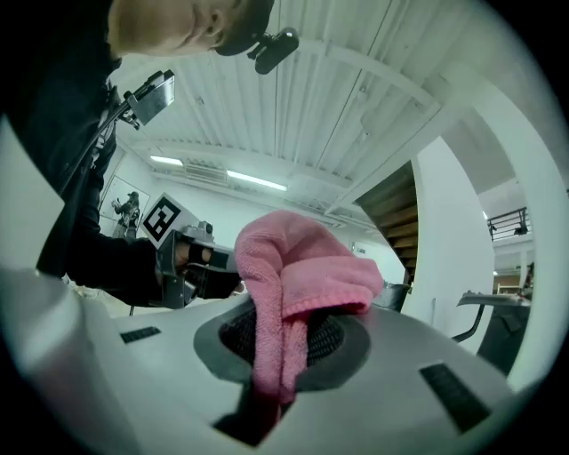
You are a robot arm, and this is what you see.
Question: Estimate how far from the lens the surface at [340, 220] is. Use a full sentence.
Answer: The z-distance from the camera to the surface at [340, 220] is 3264 mm.

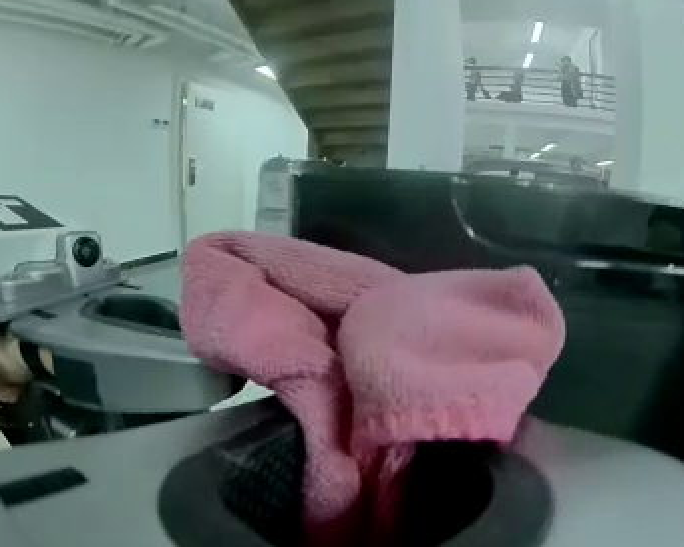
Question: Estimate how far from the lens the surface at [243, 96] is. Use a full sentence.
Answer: The z-distance from the camera to the surface at [243, 96] is 3612 mm.

